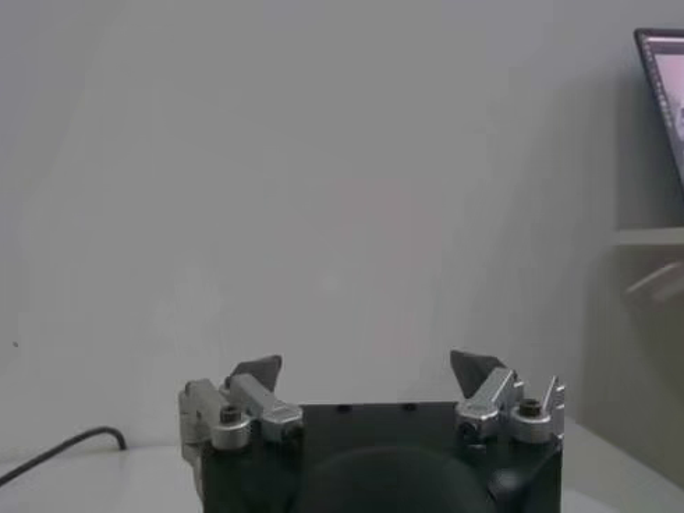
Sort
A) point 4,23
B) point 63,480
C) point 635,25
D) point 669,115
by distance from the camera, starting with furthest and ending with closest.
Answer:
1. point 635,25
2. point 669,115
3. point 4,23
4. point 63,480

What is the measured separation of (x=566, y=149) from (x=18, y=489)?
751 mm

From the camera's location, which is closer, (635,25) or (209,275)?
(209,275)

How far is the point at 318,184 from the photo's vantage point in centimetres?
57.5

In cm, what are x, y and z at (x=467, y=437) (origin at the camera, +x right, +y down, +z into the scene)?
(4.1, 5.9, 14.6)

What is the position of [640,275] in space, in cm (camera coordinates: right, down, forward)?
(43.5, 2.7, 65.1)

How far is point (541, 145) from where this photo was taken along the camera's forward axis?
0.623 m

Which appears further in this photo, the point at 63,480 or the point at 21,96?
the point at 21,96

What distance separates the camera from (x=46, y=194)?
1.729 feet

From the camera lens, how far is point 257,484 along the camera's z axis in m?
0.124

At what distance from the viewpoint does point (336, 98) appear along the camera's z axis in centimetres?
57.7

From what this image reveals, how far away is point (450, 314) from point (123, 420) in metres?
0.424

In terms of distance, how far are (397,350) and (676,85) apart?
1.661ft

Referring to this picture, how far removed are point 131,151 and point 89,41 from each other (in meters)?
0.130

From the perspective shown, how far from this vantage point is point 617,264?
646 mm

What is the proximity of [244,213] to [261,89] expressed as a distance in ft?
0.497

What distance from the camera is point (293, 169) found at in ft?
1.870

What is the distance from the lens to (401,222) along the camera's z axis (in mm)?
593

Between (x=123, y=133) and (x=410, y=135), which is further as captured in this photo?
(x=410, y=135)

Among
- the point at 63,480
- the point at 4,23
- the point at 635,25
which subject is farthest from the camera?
the point at 635,25

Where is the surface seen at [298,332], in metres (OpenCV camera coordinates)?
(-0.054, 0.095, 0.574)

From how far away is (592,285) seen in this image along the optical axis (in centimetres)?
63.9

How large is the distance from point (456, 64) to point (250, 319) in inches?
16.62
